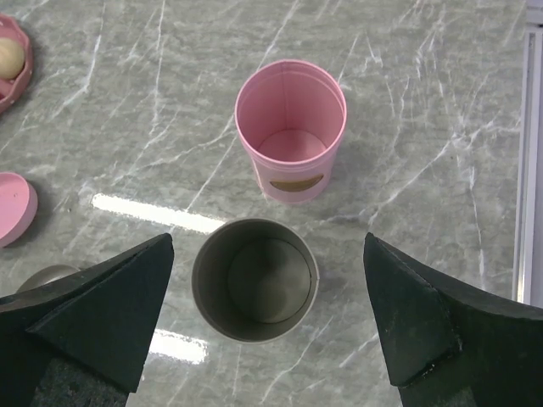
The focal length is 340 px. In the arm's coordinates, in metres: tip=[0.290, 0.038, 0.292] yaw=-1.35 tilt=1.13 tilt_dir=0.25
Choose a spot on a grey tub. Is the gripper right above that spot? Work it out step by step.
Grey tub: pixel (255, 281)
Where the gripper would land: (291, 272)
Gap right in the picture ≈ -0.045 m
Gap up in the picture ≈ -0.010 m
Picture right, in the arm's axes = (cos(yaw), sin(yaw)) = (cos(-1.35), sin(-1.35)) = (0.219, -0.976)
Picture up, in the arm's axes = (-sin(yaw), cos(yaw)) = (0.976, 0.219)
Move = gap right × picture right + gap up × picture up = -0.045 × (0.219, -0.976) + (-0.010) × (0.976, 0.219) = (-0.020, 0.042) m
Goal = tip + move = (0.290, 0.038) + (-0.020, 0.042) = (0.270, 0.080) m
Distance to move = √((-0.020)² + 0.042²) = 0.047 m
Lined up (within 0.02 m)? 0.047 ≥ 0.02, so no
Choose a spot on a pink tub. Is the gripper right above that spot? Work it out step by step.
Pink tub: pixel (290, 127)
Where the gripper would land: (291, 272)
Gap right in the picture ≈ 0.000 m
Gap up in the picture ≈ 0.194 m
Picture right, in the arm's axes = (cos(yaw), sin(yaw)) = (cos(-1.35), sin(-1.35)) = (0.219, -0.976)
Picture up, in the arm's axes = (-sin(yaw), cos(yaw)) = (0.976, 0.219)
Move = gap right × picture right + gap up × picture up = 0.000 × (0.219, -0.976) + 0.194 × (0.976, 0.219) = (0.189, 0.042) m
Goal = tip + move = (0.290, 0.038) + (0.189, 0.042) = (0.479, 0.080) m
Distance to move = √(0.189² + 0.042²) = 0.194 m
Lined up (within 0.02 m)? 0.194 ≥ 0.02, so no
